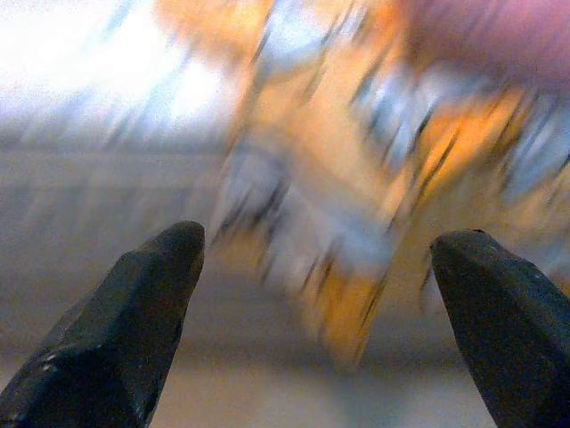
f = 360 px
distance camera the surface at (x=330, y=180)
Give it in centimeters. 33.6
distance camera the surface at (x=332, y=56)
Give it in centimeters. 32.8
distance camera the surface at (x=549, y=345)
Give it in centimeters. 5.9
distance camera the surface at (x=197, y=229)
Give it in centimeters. 10.2
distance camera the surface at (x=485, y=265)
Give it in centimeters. 7.8
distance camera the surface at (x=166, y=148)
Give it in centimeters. 36.7
